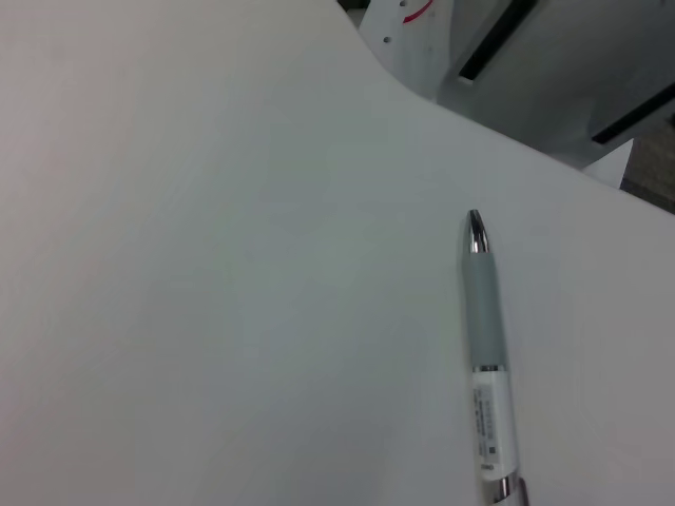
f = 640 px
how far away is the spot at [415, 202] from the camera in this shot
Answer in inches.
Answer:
roughly 9.0 in
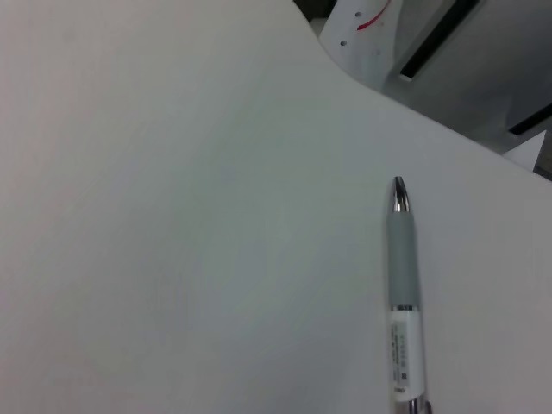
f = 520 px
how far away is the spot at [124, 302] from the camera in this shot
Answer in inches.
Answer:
roughly 7.8 in
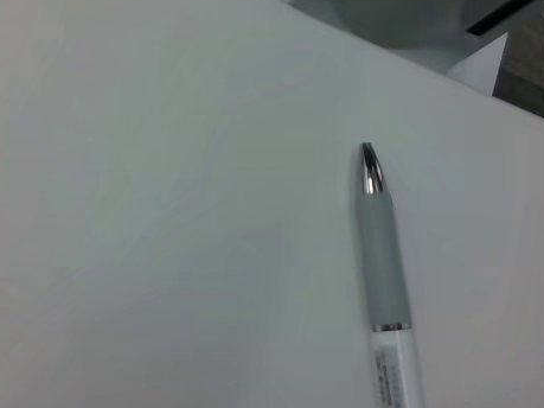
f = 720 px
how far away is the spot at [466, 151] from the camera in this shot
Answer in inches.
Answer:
roughly 9.3 in
